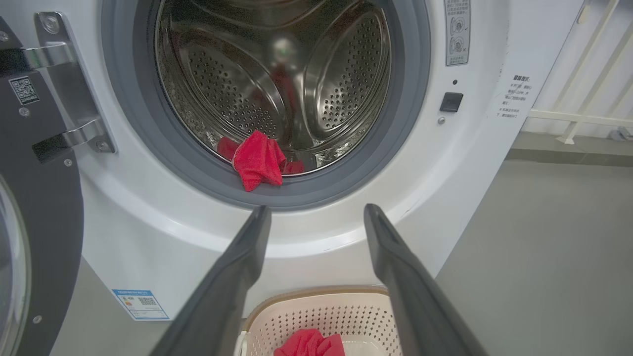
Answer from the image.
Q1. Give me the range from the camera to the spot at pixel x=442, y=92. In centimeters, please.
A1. About 26.4 cm.

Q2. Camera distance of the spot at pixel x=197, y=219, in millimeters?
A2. About 337 mm.

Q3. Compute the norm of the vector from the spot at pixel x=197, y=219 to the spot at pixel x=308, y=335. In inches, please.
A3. About 10.5 in.

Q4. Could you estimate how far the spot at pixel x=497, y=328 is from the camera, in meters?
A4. About 0.494 m.

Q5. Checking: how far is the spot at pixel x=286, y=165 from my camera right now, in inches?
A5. About 14.6 in.

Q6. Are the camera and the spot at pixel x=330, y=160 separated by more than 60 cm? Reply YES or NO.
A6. NO.

